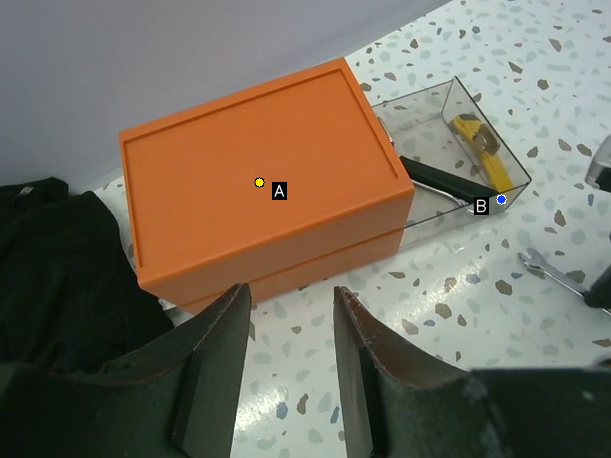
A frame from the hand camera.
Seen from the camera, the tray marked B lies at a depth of 39.3 cm.
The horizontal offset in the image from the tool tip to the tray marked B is 21.1 cm right.
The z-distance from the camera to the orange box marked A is 31.5 cm.
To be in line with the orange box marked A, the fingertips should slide 3.5 cm left.
